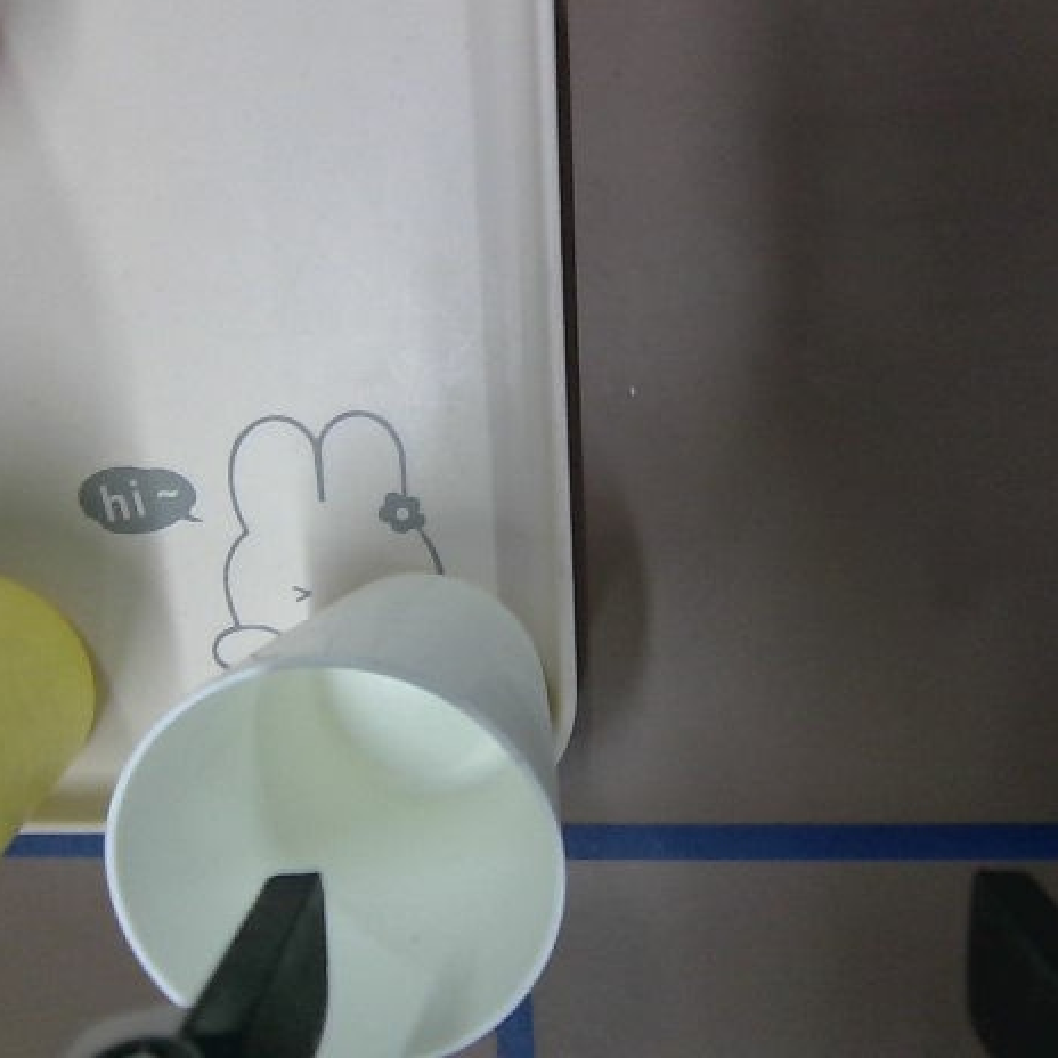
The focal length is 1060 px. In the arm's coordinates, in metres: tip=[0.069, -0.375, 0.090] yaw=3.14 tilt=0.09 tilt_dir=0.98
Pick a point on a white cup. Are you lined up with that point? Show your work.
White cup: pixel (375, 751)
Going straight down, the gripper lands at: (650, 676)
Error right in the picture ≈ -0.069 m
Error up in the picture ≈ -0.019 m
Picture right, in the arm's axes = (cos(yaw), sin(yaw)) = (cos(3.14), sin(3.14)) = (-1.000, 0.002)
Picture up, in the arm's axes = (-sin(yaw), cos(yaw)) = (-0.002, -1.000)
Move = error right × picture right + error up × picture up = -0.069 × (-1.000, 0.002) + (-0.019) × (-0.002, -1.000) = (0.069, 0.019) m
New position = tip + move = (0.069, -0.375) + (0.069, 0.019) = (0.138, -0.356) m
Length of the move = √(0.069² + 0.019²) = 0.072 m
Lined up (within 0.02 m)? 0.072 ≥ 0.02, so no
